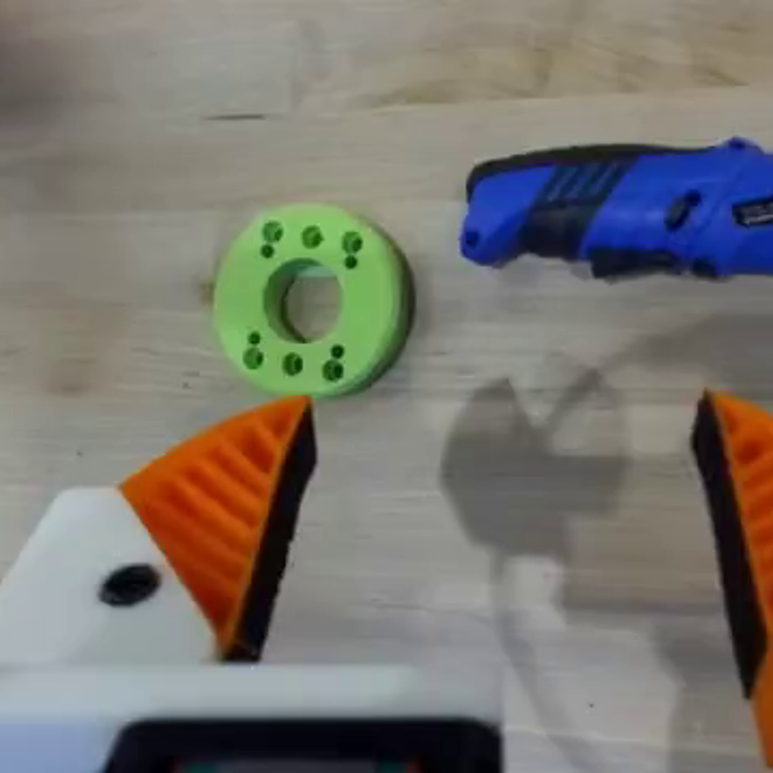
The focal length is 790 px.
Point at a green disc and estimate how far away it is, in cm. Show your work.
Location: (305, 237)
Edges: (213, 300), (409, 300)
Size in pixels = 409 - 213 = 196 px
Actual size ≈ 9.1 cm
Depth = focal length · actual size / size in pixels = 790 · 9.1 / 196 = 36.7 cm
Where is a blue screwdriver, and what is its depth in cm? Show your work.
Location: (724, 211)
Edges: (766, 153), (768, 273)
Size in pixels = √((768 - 766)² + (273 - 153)²) = 120 px
Actual size ≈ 4.3 cm
Depth = focal length · actual size / size in pixels = 790 · 4.3 / 120 = 28.3 cm
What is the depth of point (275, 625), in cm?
37.0
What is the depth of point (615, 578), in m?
0.34
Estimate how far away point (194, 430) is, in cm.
37.9
